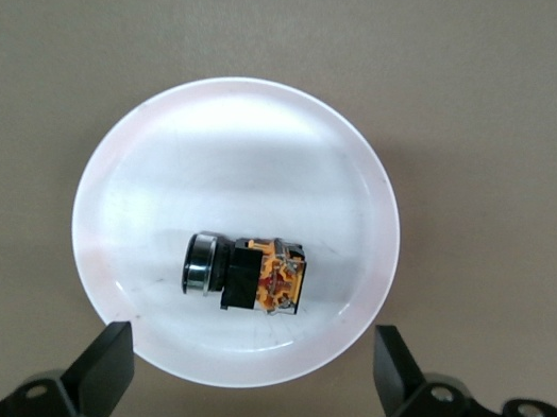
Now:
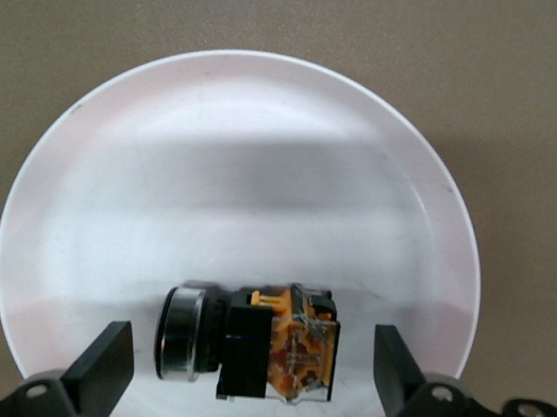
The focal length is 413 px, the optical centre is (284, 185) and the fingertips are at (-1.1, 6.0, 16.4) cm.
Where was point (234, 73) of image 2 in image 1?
[249, 92]
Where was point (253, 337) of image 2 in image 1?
[248, 268]
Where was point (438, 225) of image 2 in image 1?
[376, 204]
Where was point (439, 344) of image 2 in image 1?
[370, 288]
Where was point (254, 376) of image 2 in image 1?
[247, 295]
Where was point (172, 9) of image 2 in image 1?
[209, 42]
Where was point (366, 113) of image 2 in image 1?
[334, 126]
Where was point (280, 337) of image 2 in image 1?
[266, 269]
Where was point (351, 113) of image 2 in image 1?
[324, 125]
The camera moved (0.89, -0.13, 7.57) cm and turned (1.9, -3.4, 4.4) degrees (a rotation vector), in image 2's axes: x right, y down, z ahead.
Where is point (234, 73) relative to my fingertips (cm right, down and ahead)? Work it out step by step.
Same point in image 1: (249, 92)
Lens distortion: small
Corrected for the turn = (249, 92) rotated by (-1.9, 3.4, -4.4) degrees = (267, 109)
Parallax in y = 109 - 73 = 36 px
Pixels from centre = 109 - 185 = -76 px
Depth = (focal length × move down - pixels from centre × move ahead) / parallax = (413 × (-0.13) - (-76) × 7.57) / 36 = (-53.69 - (-575.32)) / 36 = 521.63 / 36 = 14.5 cm
Right of the camera = (x - centre x) × depth / focal length = (234 - 284) × 14.5 / 413 = -1.8 cm
Down from the camera = (y - centre y) × depth / focal length = (73 - 185) × 14.5 / 413 = -3.9 cm
Offset = (right, down, depth) - fingertips = (-1.8, -3.9, 14.5) - (-1.1, 6.0, 16.4) = (-0.7, -9.9, -1.9) cm
If I closed now, would that point be between the fingertips? no
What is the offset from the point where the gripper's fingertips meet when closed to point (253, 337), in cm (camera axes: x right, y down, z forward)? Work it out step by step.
Same point in image 1: (248, 268)
Lens distortion: small
Corrected for the turn = (248, 268) rotated by (-1.9, 3.4, -4.4) degrees = (279, 284)
Parallax in y = 284 - 337 = -53 px
Pixels from centre = 284 - 185 = 99 px
Depth = (focal length × move down - pixels from centre × move ahead) / parallax = (413 × (-0.13) - 99 × 7.57) / (-53) = (-53.69 - 749.43) / (-53) = -803.12 / (-53) = 15.2 cm
Right of the camera = (x - centre x) × depth / focal length = (253 - 284) × 15.2 / 413 = -1.1 cm
Down from the camera = (y - centre y) × depth / focal length = (337 - 185) × 15.2 / 413 = 5.6 cm
Offset = (right, down, depth) - fingertips = (-1.1, 5.6, 15.2) - (-1.1, 6.0, 16.4) = (0.0, -0.4, -1.2) cm
If I closed now, would that point be between the fingertips? yes
